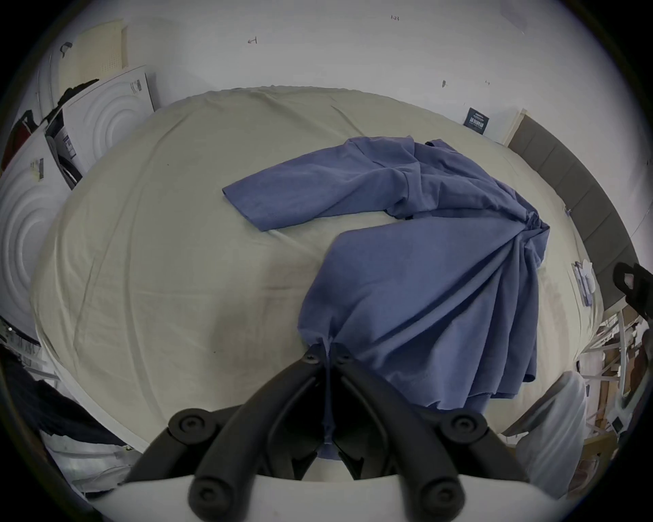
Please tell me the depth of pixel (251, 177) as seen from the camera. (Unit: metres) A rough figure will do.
0.20 metres

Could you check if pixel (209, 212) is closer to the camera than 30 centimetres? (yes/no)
yes

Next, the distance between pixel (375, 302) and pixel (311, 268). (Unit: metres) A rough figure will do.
0.06 metres

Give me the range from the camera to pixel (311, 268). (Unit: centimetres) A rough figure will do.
16 centimetres

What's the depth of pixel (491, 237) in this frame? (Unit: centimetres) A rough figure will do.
17 centimetres

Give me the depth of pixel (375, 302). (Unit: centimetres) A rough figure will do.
14 centimetres

